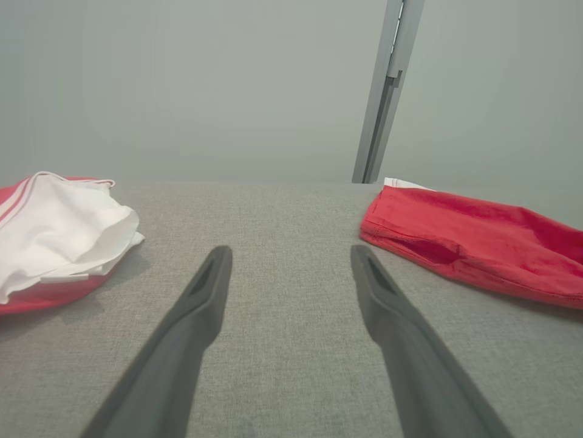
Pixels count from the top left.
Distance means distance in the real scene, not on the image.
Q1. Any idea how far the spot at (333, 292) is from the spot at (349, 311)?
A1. 2.0 cm

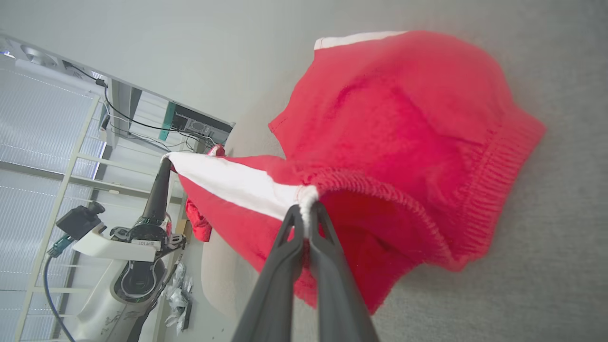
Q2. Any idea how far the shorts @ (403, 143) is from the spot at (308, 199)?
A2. 9.8 cm

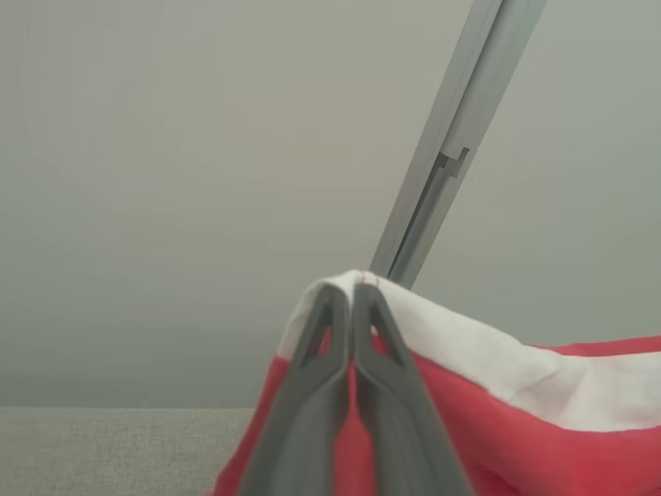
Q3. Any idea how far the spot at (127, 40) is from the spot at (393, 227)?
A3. 30.8 cm

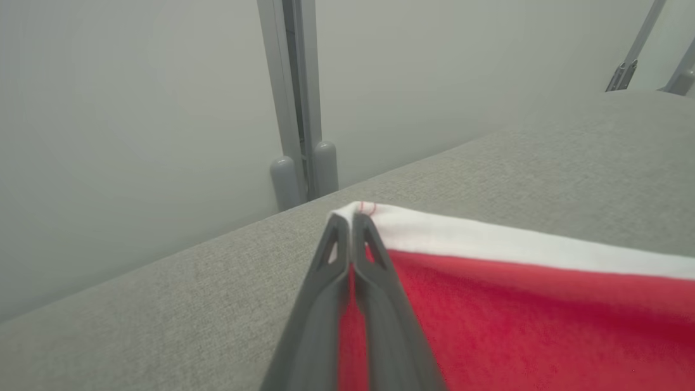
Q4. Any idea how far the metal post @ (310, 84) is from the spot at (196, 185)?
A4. 20.0 cm

